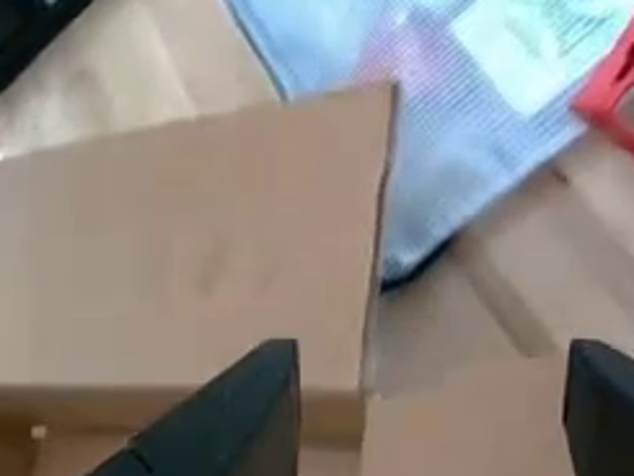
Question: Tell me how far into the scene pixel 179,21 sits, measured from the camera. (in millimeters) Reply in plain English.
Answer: 535 millimeters or so.

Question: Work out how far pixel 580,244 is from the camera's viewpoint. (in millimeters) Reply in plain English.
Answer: Roughly 321 millimeters.

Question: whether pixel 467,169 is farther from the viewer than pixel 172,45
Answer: no

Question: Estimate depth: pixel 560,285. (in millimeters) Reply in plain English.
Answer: Somewhere near 320 millimeters.

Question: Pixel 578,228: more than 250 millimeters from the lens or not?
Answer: yes

